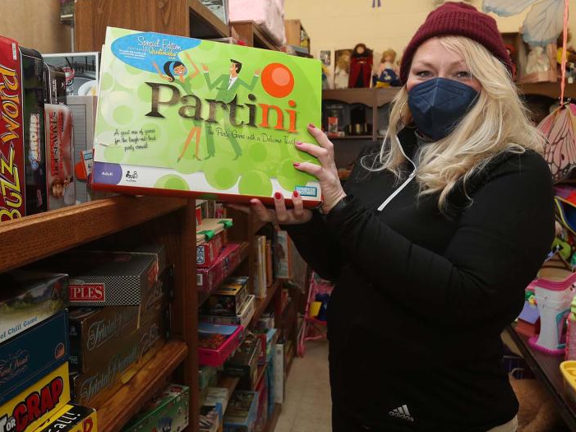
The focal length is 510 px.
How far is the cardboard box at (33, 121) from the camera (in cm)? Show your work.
Edge pixels: (33, 49), (39, 212)
Physical size: about 27.1 cm
Apparent size = sqrt((39 - 33)^2 + (212 - 49)^2) = 163 px
Depth = focal length * physical size / apparent size = 510 * 27.1 / 163 = 84.8 cm
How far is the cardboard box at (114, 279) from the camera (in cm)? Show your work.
Edge pixels: (68, 279), (159, 279)
Physical size: about 18.7 cm
Apparent size = 159 - 68 = 91 px
Depth = focal length * physical size / apparent size = 510 * 18.7 / 91 = 104.8 cm
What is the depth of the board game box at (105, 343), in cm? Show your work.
Edge pixels: (69, 323), (140, 323)
Physical size: about 14.1 cm
Apparent size = 140 - 69 = 71 px
Depth = focal length * physical size / apparent size = 510 * 14.1 / 71 = 101.3 cm
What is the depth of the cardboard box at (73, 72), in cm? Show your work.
Edge pixels: (43, 58), (99, 58)
Physical size: about 13.4 cm
Apparent size = 99 - 43 = 56 px
Depth = focal length * physical size / apparent size = 510 * 13.4 / 56 = 122.0 cm
